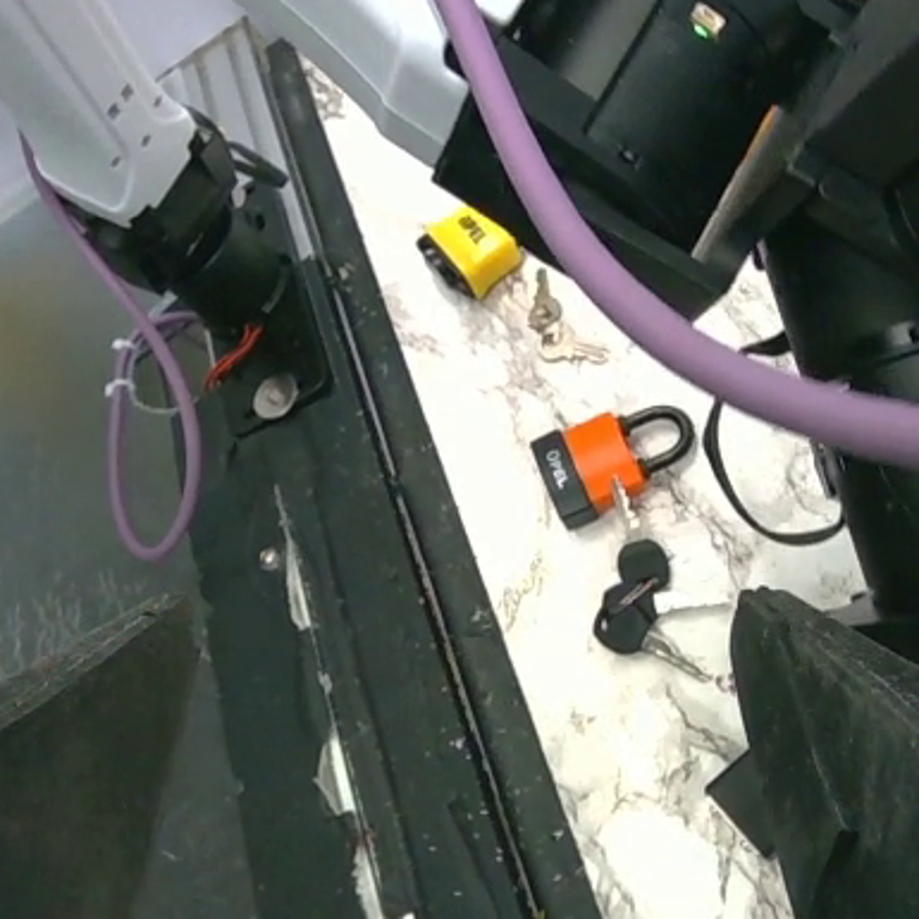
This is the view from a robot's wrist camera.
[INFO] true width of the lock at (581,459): 4.1 cm
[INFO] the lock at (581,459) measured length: 7.3 cm
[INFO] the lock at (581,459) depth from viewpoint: 43.0 cm
